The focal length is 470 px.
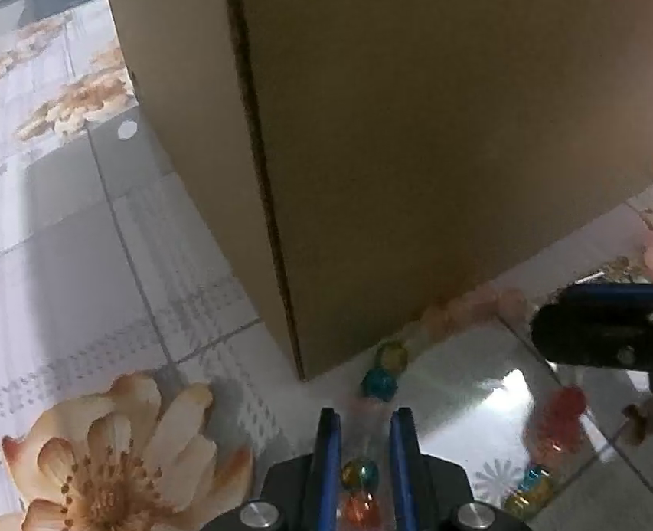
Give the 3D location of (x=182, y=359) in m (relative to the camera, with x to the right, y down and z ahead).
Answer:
(-0.047, 0.030, 0.146)

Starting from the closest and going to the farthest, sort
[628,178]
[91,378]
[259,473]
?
[259,473] < [91,378] < [628,178]

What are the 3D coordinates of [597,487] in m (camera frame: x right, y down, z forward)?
(0.079, 0.064, 0.110)

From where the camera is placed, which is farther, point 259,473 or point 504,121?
point 259,473

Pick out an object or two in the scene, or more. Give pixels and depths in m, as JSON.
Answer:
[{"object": "glossy table", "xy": [67, 273], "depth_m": 0.173}, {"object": "cardboard box", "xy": [473, 120], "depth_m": 0.095}, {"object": "teal bead", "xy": [379, 385], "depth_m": 0.134}]

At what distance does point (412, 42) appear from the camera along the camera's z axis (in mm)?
73

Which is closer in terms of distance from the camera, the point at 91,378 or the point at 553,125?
the point at 553,125

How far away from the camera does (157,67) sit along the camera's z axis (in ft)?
0.45

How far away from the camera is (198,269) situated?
171 millimetres

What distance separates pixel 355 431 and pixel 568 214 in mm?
111

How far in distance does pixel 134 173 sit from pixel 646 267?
0.775 ft

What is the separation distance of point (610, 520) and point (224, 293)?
146 mm

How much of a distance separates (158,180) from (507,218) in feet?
0.51

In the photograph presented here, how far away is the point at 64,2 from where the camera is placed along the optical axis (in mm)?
1468

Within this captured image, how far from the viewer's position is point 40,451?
0.12 m

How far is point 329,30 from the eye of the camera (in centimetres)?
6.5

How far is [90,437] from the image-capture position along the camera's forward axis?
0.13 meters

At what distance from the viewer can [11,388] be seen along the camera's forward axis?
13.7 cm
